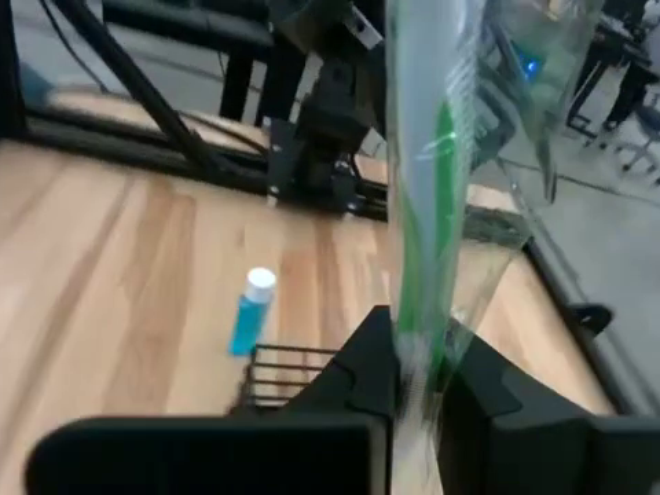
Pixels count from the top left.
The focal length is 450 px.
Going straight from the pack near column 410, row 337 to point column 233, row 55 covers 92.2 cm.
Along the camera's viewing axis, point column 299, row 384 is 41.3 cm out.
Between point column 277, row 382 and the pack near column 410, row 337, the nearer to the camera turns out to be the pack near column 410, row 337.
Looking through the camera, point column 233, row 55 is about 89.0 cm away.
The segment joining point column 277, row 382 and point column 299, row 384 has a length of 2.1 cm.
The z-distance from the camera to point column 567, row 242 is 277.1 cm.
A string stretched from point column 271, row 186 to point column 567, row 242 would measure 270.9 cm.
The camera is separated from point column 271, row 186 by 59.4 cm.
